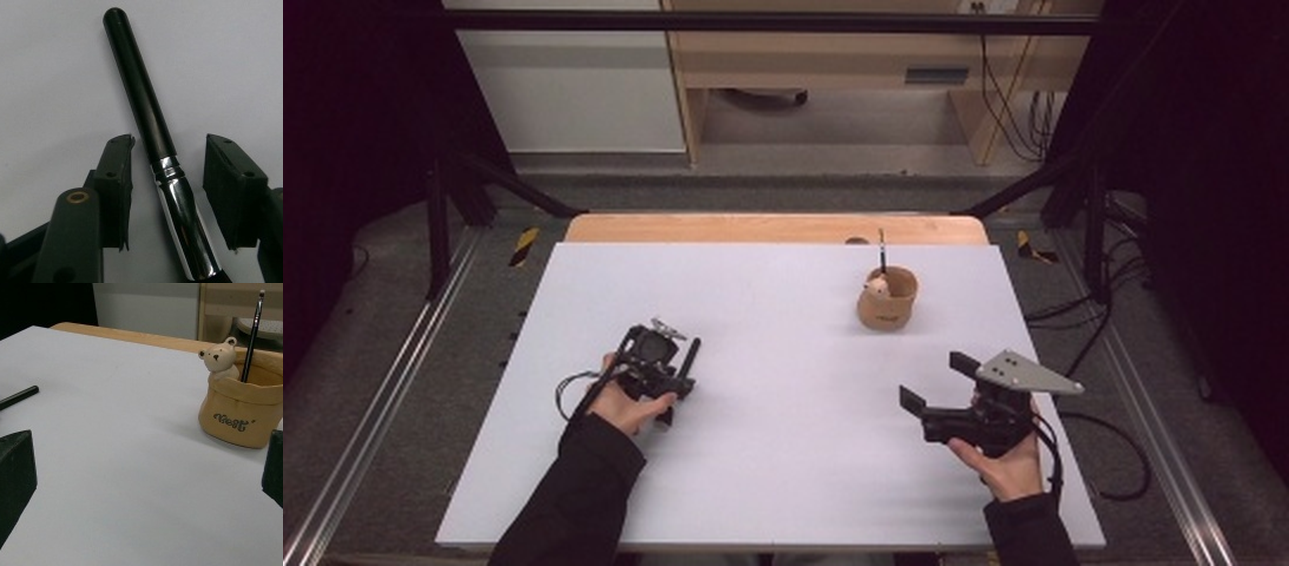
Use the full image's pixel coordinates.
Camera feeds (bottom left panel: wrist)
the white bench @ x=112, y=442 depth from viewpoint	11.6 inches
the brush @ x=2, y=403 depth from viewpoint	14.4 inches
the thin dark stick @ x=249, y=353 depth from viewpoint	10.5 inches
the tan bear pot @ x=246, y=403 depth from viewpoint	9.4 inches
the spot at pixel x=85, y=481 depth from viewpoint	10.0 inches
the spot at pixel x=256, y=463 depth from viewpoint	10.1 inches
